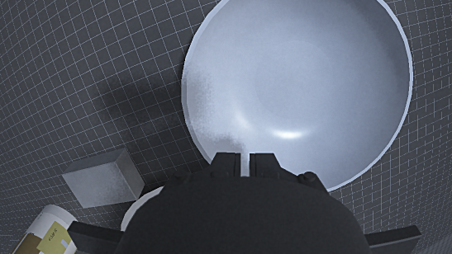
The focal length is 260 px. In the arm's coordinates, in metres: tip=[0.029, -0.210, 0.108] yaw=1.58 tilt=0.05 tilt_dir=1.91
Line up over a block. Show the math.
Block: pixel (104, 179)
Going straight down, the gripper lands at: (240, 110)
Offset right in the picture ≈ -0.113 m
Offset up in the picture ≈ -0.055 m
Picture right, in the arm's axes = (cos(yaw), sin(yaw)) = (cos(1.58), sin(1.58)) = (-0.009, 1.000)
Picture up, in the arm's axes = (-sin(yaw), cos(yaw)) = (-1.000, -0.009)
Move = offset right · picture right + offset up · picture up = -0.113 · (-0.009, 1.000) + (-0.055) · (-1.000, -0.009) = (0.056, -0.113) m
Target = tip + move = (0.029, -0.210) + (0.056, -0.113) = (0.085, -0.323) m
Length of the move = √(0.056² + (-0.113)²) = 0.126 m
Lined up already (within 0.02 m)? 0.126 ≥ 0.02, so no
